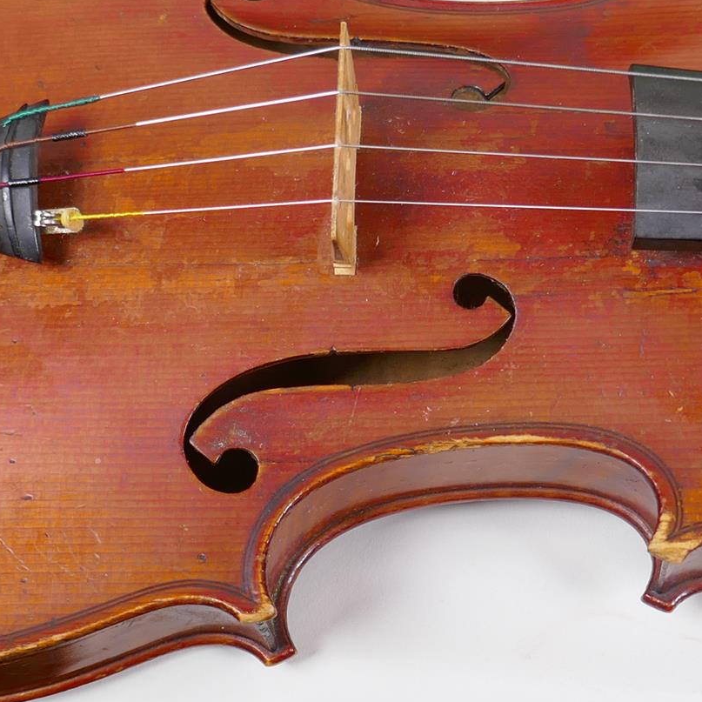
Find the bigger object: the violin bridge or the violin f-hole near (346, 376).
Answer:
the violin f-hole
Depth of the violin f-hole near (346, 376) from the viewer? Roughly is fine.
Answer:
approx. 31 centimetres
